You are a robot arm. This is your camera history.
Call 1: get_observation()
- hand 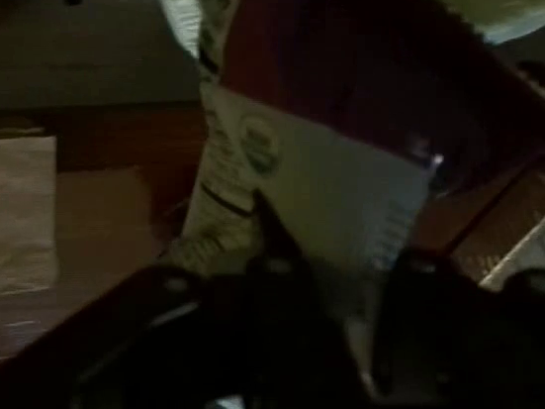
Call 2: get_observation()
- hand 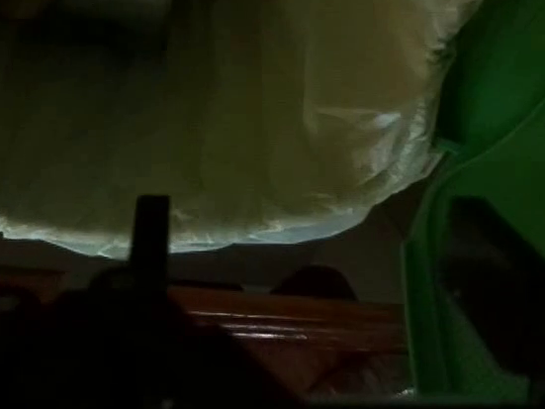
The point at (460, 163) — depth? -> About 274 millimetres.
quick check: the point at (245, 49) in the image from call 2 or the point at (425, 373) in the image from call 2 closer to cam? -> The point at (425, 373) in the image from call 2, I think.
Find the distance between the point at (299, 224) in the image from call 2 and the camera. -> 290 millimetres, roughly.
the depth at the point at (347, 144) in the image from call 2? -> I'd estimate 274 millimetres.
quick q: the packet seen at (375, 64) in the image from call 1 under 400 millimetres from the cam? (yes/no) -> yes
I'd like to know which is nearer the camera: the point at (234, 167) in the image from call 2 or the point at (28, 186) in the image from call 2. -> That would be the point at (28, 186) in the image from call 2.
